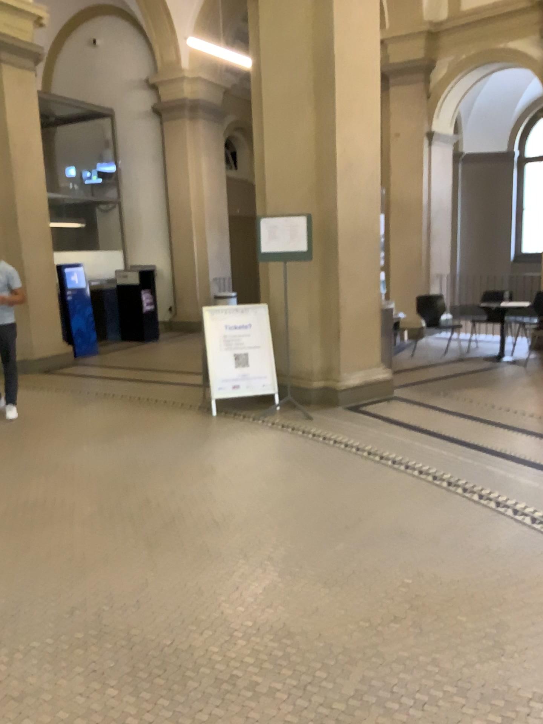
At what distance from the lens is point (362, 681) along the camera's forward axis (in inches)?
84.4

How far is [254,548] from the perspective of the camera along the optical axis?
3.12 meters

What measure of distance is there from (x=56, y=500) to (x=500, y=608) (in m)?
2.65

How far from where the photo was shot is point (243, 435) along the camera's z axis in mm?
4977

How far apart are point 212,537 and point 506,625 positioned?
4.96 ft

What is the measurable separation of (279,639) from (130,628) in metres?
0.63

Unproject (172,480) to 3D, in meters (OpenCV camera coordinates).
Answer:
(-0.67, 0.81, 4.09)

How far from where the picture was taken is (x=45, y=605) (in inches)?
106

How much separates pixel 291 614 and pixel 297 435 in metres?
2.43

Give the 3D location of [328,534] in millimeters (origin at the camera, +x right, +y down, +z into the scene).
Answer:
(296, 933, 3242)

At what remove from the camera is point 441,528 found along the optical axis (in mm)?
3254

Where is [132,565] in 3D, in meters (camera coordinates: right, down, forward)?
(-0.69, 1.01, 2.99)

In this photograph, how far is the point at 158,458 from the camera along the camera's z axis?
4.53 m

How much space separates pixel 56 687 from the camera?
2186 mm

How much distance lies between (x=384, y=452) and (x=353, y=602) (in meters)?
1.96

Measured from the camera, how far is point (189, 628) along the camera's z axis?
2.48 metres

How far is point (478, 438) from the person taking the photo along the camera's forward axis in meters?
4.70
